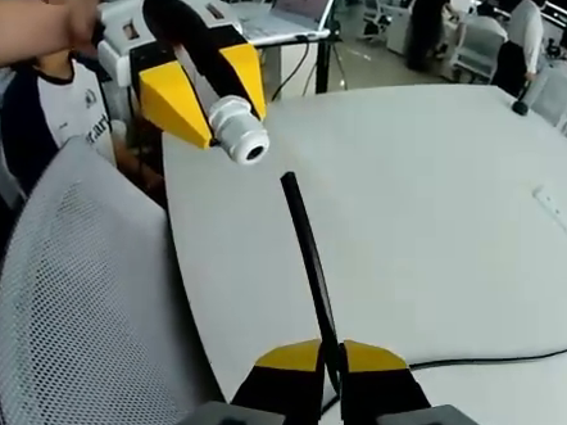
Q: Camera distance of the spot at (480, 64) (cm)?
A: Depth: 186.7cm.
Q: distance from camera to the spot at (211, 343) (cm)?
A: I'd say 22.9cm.
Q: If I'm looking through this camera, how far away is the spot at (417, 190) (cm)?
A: 35.6cm, roughly.
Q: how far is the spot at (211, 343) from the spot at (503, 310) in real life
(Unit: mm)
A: About 319mm apart.
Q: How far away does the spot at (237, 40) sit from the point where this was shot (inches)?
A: It's about 5.0in away.
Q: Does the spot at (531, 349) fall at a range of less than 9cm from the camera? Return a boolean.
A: False
